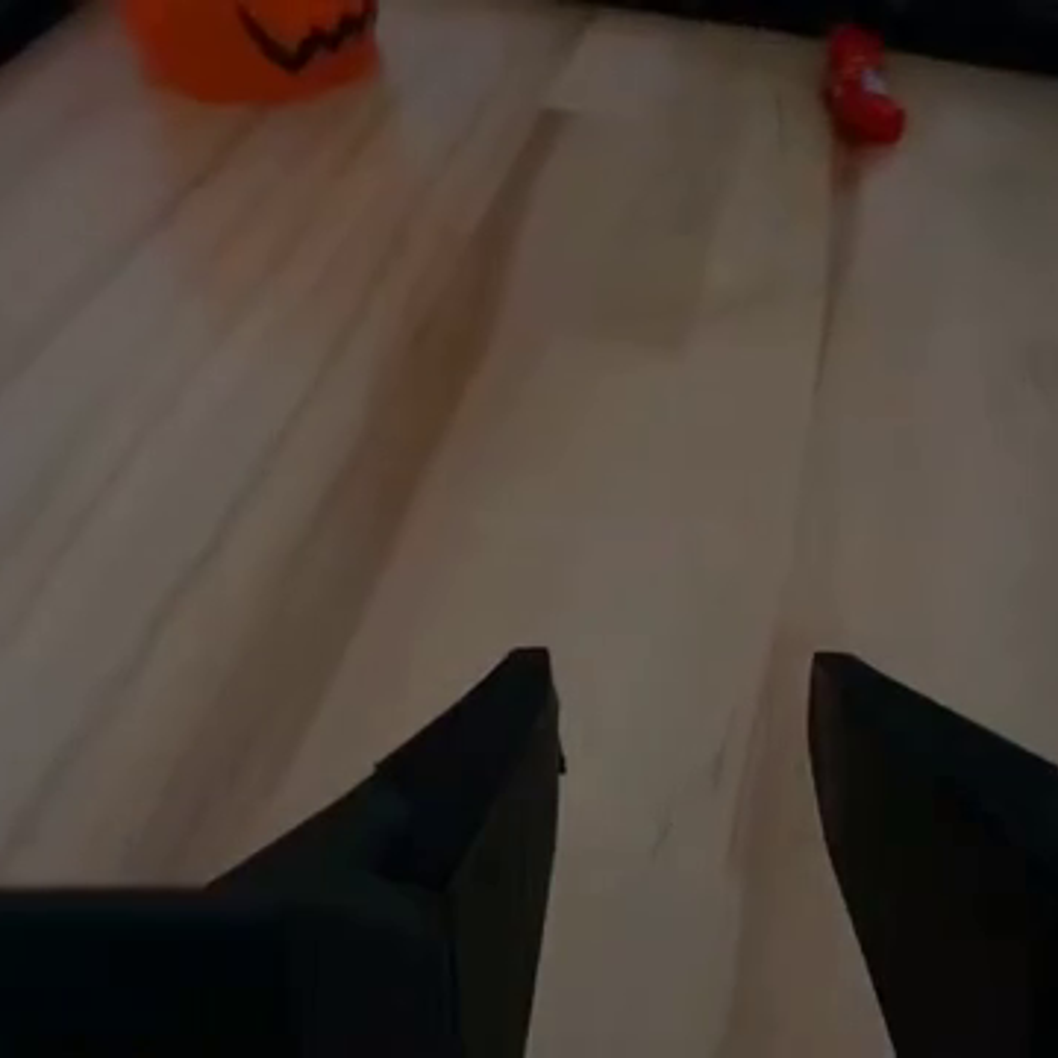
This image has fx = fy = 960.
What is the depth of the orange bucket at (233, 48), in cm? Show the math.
Real size ~ 10.0 cm
Edge pixels: (142, 51), (374, 51)
Size in pixels = 374 - 142 = 232 px
Depth = focal length * real size / size in pixels = 960 * 10.0 / 232 = 41.4 cm
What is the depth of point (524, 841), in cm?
8.4
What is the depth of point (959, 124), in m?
0.445
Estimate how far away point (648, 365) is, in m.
0.328
